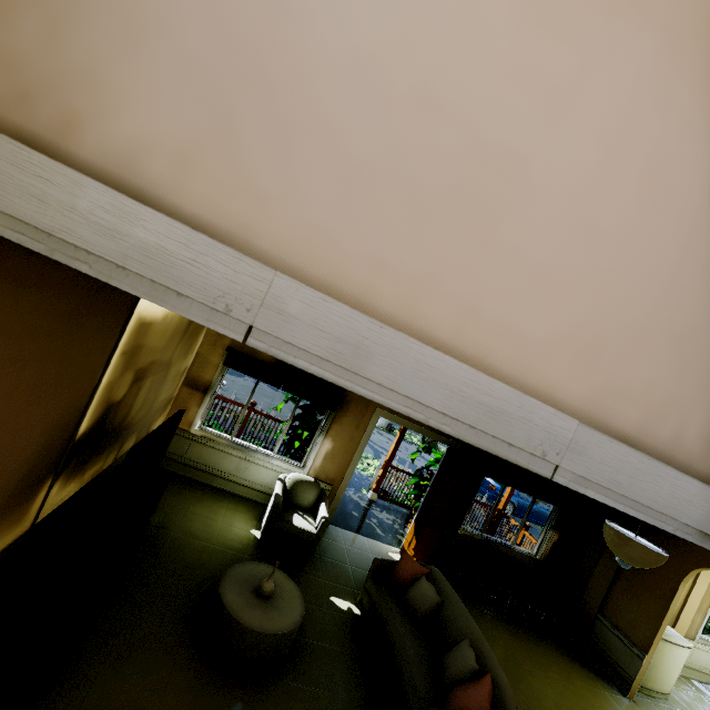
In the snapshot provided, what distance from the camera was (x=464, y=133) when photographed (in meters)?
0.96

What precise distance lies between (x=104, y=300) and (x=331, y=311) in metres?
1.98

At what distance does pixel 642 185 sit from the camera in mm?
1080

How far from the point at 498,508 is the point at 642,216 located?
30.5 feet

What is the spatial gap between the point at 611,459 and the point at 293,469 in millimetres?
5382

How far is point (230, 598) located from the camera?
10.8 ft

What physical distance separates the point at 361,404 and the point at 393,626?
3.08 m

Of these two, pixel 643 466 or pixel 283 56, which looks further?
pixel 643 466

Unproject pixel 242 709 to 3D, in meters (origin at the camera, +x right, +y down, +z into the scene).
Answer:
(-0.88, 2.78, 2.79)

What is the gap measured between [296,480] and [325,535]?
1252 millimetres

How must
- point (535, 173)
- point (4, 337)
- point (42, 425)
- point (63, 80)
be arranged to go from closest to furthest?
point (63, 80) → point (535, 173) → point (4, 337) → point (42, 425)

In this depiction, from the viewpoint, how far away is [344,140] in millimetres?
906

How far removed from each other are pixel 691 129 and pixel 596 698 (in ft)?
23.1

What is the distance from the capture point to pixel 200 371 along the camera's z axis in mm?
5527

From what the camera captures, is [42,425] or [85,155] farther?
[42,425]

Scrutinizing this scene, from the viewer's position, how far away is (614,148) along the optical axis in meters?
1.05

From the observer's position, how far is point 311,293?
0.91 m

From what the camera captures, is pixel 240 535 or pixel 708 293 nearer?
pixel 708 293

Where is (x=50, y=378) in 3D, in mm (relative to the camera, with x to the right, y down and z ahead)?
(-1732, 136, 2020)

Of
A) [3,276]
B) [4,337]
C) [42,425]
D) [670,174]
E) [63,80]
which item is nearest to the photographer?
[63,80]

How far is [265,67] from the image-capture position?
0.86 metres

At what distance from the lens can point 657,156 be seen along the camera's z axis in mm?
1081

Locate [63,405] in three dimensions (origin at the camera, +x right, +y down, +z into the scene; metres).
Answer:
(-1.89, 0.33, 2.30)
